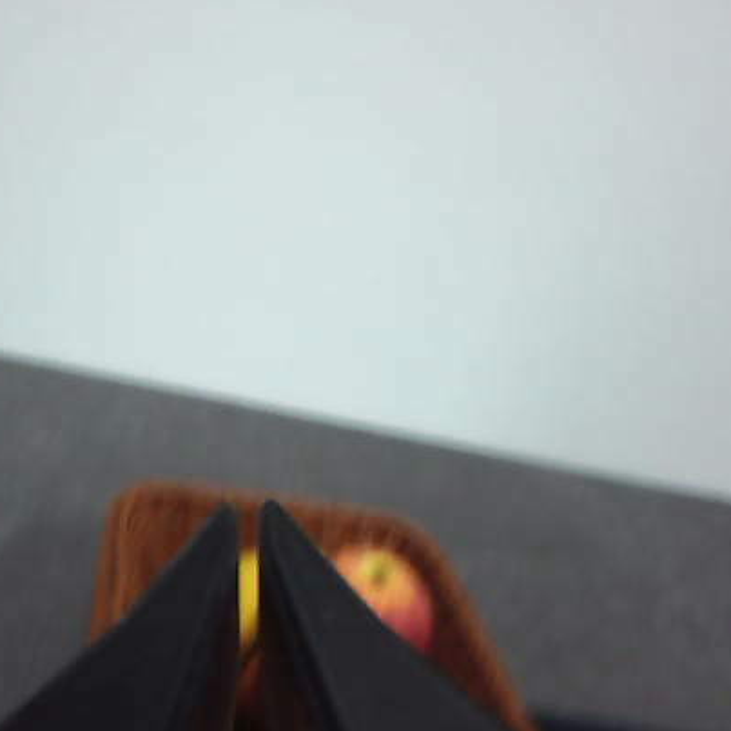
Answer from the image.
Prompt: What's the fingertip-to-target distance if the target is the basket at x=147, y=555?
Response: ~347 mm.

Prompt: Would the red-orange fruit remain out ahead of the end effector after it moves 360 mm forward? Write 1 for yes and 0 for no.
Response: 0

Prompt: Is the target, the red-orange fruit, left or right of where the fingers are?
Response: Right.

Prompt: What's the vertical misalignment between the gripper heading and the red-orange fruit, seen in the wrist cam?
Response: Down: 192 mm.

